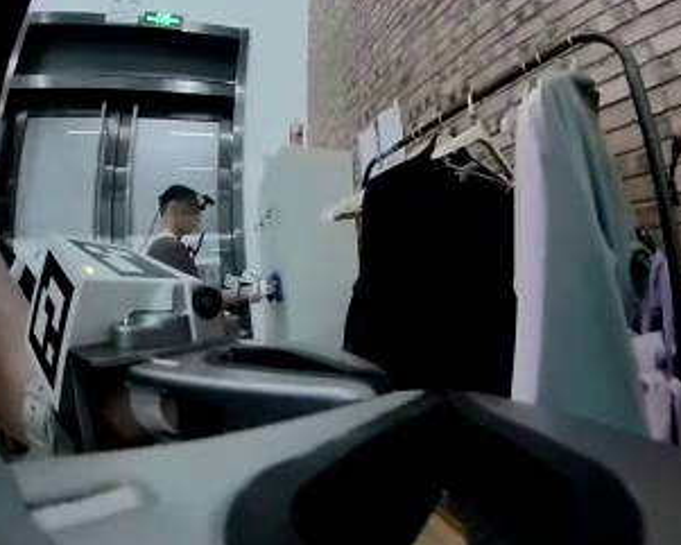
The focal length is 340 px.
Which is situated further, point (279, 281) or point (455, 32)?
point (279, 281)

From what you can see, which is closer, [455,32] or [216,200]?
[455,32]

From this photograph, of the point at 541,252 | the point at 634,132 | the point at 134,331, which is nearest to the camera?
the point at 134,331

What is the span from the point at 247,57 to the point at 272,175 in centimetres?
150.5

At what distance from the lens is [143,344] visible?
0.547ft

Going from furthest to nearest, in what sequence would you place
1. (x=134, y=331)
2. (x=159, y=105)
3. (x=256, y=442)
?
1. (x=159, y=105)
2. (x=134, y=331)
3. (x=256, y=442)

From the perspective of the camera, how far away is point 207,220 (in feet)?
8.960

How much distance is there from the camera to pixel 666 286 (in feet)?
1.124

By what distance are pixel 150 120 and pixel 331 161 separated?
1831 mm

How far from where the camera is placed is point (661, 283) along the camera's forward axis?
13.79 inches

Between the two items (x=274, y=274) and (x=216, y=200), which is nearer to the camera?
(x=274, y=274)

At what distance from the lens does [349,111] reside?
1.946 metres

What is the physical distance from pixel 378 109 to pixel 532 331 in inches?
60.68

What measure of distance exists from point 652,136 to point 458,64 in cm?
88.6

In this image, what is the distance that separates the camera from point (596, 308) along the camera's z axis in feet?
0.933

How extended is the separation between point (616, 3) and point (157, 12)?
3.366 meters

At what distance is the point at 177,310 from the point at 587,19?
1.002 m

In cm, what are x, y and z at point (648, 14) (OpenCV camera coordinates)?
(63.6, -56.4, 40.9)

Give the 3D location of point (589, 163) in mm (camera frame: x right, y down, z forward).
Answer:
(332, -144, 363)

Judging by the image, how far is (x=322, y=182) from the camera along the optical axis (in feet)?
6.168

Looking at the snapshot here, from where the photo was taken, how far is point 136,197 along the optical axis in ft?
8.661

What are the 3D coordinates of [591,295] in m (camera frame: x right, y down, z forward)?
(0.252, 0.031, 0.288)

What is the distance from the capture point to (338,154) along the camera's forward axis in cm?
191.3
